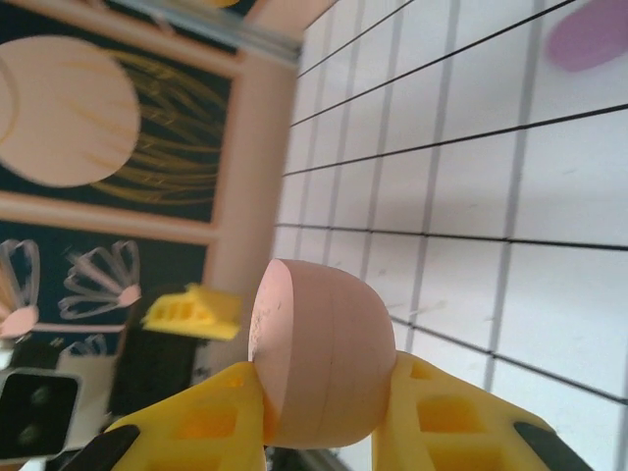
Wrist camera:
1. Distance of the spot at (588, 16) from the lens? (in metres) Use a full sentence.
Relative to the camera, the spot at (588, 16) sits at a depth of 0.295m.
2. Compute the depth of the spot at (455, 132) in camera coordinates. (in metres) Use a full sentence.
From the lens, the spot at (455, 132) is about 0.404m away.
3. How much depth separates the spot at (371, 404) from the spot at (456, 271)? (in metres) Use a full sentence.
Relative to the camera, the spot at (456, 271) is deeper than the spot at (371, 404) by 0.311m.
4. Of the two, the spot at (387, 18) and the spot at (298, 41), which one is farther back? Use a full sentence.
Between the spot at (387, 18) and the spot at (298, 41), the more distant from the lens is the spot at (298, 41).
